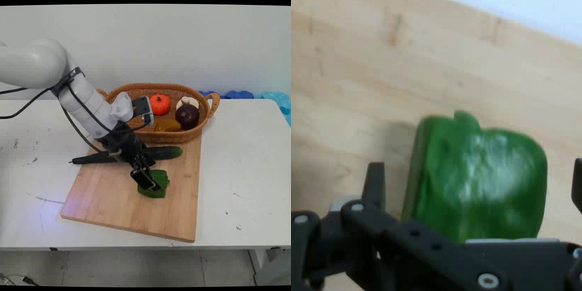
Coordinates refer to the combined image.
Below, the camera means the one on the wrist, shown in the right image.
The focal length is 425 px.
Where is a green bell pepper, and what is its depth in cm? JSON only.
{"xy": [478, 181], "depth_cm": 18.7}
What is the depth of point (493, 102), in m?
0.273
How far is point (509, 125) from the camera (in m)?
0.271
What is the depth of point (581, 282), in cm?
9.1
